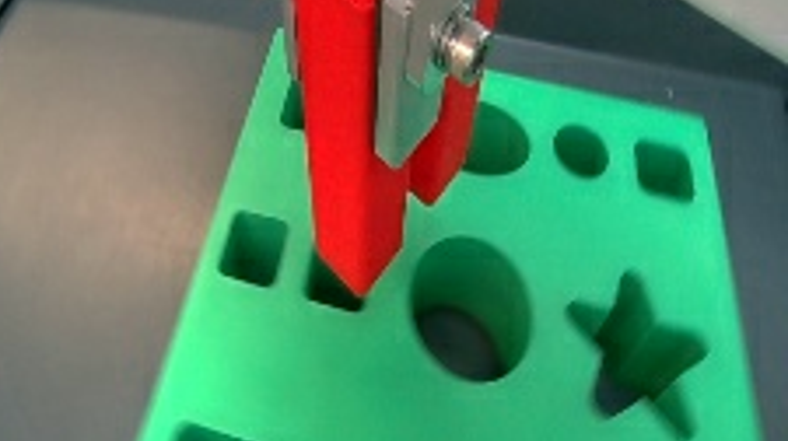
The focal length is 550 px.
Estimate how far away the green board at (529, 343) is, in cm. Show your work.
True span ≈ 23.5 cm
Opposite edges: (173, 343), (740, 343)
Apparent span = 740 − 173 = 567 px
Depth = focal length × true span ÷ apparent span = 550 × 23.5 ÷ 567 = 22.8 cm
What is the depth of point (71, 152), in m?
0.33
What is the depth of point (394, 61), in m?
0.12
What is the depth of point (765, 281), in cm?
29.3
